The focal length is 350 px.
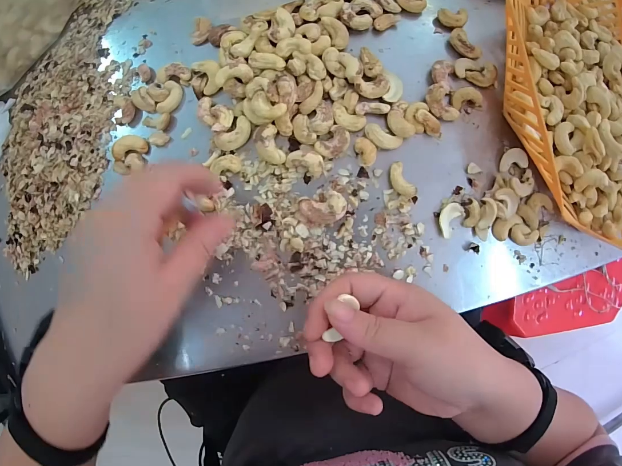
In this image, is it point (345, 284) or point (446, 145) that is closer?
point (345, 284)

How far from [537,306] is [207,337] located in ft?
1.570

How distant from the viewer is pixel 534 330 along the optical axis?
463 mm

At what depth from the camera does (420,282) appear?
0.788 feet

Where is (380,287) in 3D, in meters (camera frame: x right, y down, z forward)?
(0.038, 0.030, 0.191)

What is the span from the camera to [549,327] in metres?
0.460

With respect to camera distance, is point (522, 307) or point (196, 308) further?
point (522, 307)

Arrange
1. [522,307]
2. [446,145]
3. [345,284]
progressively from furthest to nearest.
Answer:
[522,307]
[446,145]
[345,284]

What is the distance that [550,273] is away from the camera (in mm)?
238

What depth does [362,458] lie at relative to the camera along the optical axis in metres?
0.211

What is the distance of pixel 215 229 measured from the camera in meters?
0.179

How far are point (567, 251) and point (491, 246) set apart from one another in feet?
0.260

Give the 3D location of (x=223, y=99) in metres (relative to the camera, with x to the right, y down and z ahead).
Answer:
(-0.062, -0.098, 0.239)

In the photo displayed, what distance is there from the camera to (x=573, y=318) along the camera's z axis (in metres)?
0.456

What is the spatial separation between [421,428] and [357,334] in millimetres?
143

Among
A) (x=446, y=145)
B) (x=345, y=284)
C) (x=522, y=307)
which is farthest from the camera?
(x=522, y=307)

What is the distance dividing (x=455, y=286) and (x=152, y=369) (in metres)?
0.246

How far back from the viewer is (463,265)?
9.42 inches

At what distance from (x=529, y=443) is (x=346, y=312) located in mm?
173

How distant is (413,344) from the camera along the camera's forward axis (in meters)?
0.165

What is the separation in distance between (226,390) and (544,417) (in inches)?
13.02

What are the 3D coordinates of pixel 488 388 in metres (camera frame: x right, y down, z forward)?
(0.100, 0.083, 0.163)
